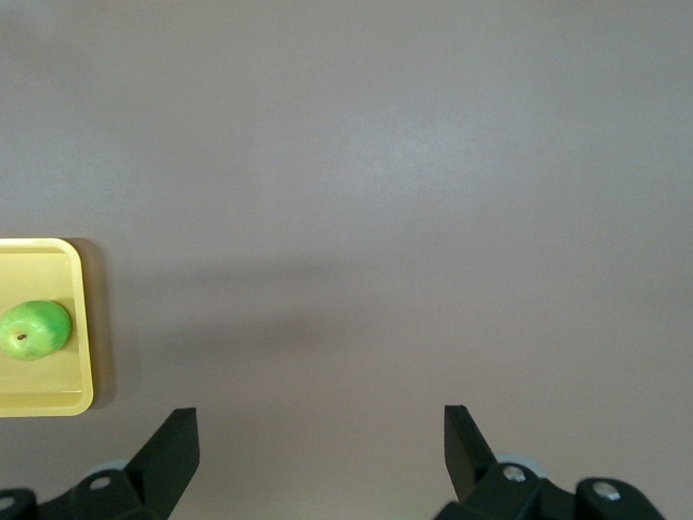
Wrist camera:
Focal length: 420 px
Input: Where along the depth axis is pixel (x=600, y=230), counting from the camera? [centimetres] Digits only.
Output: 60.5
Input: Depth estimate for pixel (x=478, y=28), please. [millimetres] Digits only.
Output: 567
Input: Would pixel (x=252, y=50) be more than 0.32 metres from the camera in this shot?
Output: Yes
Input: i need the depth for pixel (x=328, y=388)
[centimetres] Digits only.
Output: 63.8
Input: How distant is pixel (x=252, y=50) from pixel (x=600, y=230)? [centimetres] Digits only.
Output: 55.5
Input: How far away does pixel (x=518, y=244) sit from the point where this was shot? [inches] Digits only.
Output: 24.0
